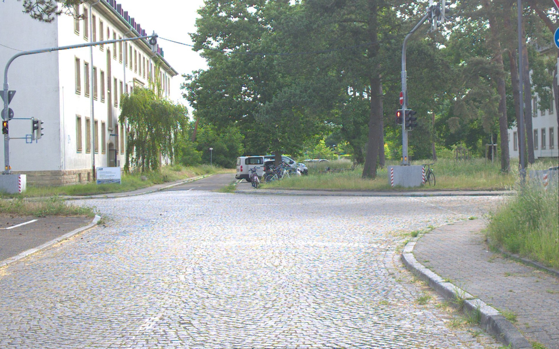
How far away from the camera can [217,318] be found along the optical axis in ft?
31.2

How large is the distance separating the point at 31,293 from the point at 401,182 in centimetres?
3189

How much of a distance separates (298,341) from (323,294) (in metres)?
2.89

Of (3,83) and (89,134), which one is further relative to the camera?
(89,134)

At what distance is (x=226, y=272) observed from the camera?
43.9ft

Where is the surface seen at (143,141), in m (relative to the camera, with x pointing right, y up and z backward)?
(-9.91, 2.15, -73.54)

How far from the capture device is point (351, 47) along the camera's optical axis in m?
46.8

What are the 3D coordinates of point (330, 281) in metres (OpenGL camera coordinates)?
(0.66, -1.36, -12.42)

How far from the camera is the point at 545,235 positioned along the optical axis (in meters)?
13.5

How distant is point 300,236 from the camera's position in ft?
61.7

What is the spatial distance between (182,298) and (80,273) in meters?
3.32

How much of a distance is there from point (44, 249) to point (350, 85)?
1172 inches

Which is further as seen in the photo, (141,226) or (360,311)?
(141,226)

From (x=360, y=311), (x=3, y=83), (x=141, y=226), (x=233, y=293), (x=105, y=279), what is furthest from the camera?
(x=3, y=83)

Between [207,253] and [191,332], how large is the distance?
7.04 meters

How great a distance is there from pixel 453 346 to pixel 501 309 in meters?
1.27

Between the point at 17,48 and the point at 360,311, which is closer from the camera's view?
the point at 360,311

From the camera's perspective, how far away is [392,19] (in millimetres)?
48861

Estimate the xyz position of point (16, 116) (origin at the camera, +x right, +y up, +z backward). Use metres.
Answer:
(-11.74, 2.44, -44.80)

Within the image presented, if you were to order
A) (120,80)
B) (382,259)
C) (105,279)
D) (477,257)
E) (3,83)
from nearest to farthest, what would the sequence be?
(105,279) < (477,257) < (382,259) < (3,83) < (120,80)

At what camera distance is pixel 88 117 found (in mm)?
59919

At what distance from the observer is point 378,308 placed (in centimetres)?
1028

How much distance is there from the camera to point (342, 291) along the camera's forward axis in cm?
1145
